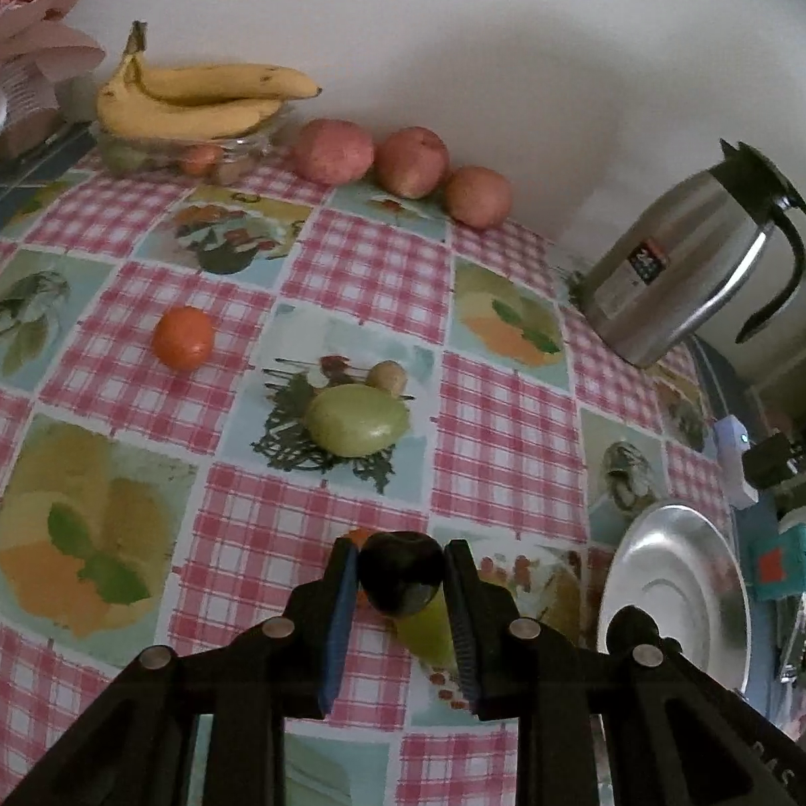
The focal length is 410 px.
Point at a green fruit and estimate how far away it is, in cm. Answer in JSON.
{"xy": [349, 419], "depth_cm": 20.2}
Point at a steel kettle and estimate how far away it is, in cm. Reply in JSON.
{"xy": [695, 247], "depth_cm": 27.2}
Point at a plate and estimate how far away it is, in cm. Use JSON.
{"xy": [673, 566], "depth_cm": 28.0}
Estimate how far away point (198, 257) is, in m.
0.250
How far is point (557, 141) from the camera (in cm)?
33.4
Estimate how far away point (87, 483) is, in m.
0.169
